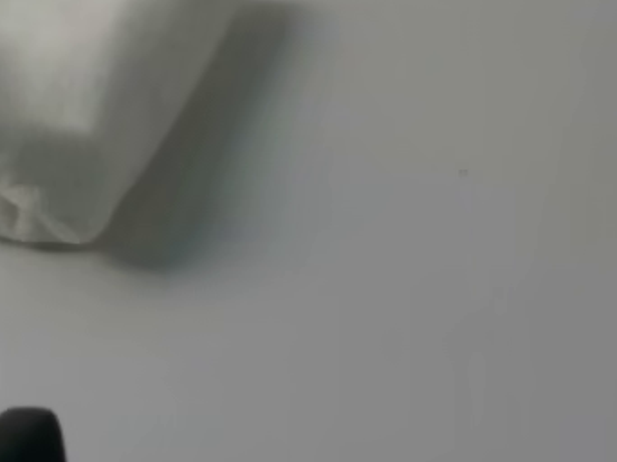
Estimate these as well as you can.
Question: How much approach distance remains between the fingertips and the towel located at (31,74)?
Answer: approx. 0.349 meters

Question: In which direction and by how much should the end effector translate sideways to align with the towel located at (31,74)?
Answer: 0.171 meters left

